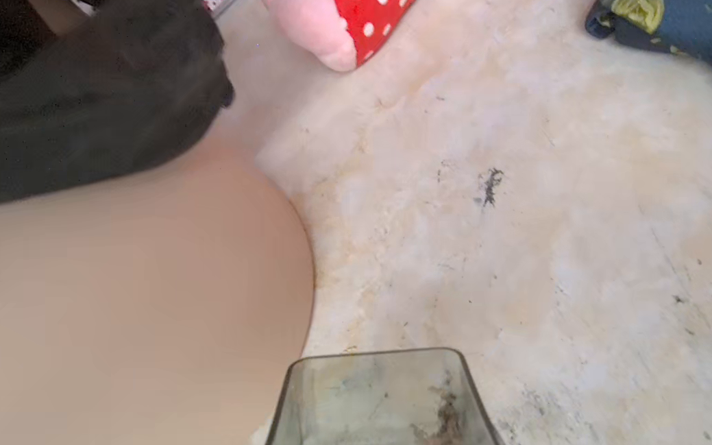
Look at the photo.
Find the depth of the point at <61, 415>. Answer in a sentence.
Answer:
The estimated depth of the point at <61, 415> from the camera is 0.174 m.
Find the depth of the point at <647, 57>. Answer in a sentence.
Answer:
The estimated depth of the point at <647, 57> from the camera is 0.250 m.
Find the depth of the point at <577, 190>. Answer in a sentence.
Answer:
The estimated depth of the point at <577, 190> from the camera is 0.240 m.
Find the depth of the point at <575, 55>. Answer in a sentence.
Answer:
The estimated depth of the point at <575, 55> from the camera is 0.270 m.
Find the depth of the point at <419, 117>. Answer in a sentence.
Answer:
The estimated depth of the point at <419, 117> from the camera is 0.304 m.
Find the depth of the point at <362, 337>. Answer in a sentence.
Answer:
The estimated depth of the point at <362, 337> from the camera is 0.263 m.
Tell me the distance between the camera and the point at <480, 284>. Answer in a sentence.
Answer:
From the look of it, the point at <480, 284> is 0.244 m from the camera.
